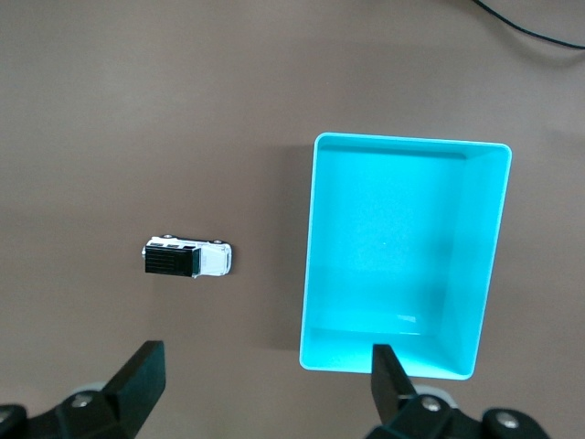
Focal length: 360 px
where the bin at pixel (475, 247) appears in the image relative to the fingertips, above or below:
above
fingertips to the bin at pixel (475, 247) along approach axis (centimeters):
32.6
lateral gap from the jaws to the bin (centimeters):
right by 26.7
